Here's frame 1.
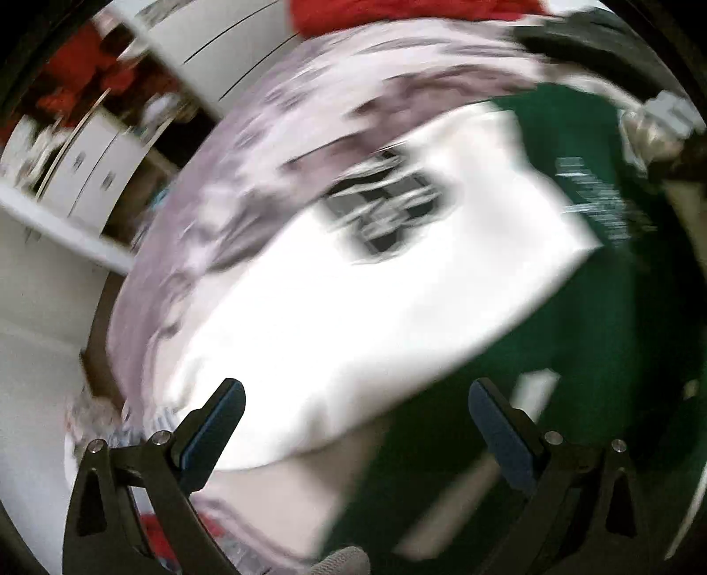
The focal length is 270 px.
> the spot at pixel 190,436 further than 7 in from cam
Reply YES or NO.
NO
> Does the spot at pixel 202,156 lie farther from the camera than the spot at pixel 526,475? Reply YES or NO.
YES
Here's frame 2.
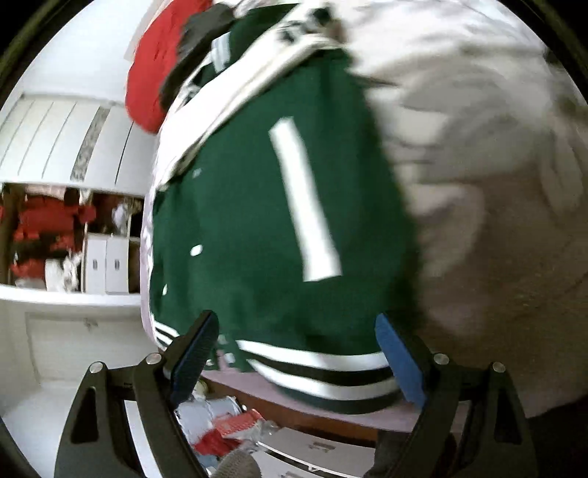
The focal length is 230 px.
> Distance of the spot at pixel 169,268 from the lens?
13.7 in
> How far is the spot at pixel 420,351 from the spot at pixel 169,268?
15.1 in
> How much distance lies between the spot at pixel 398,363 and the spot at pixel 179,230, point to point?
14.1 in
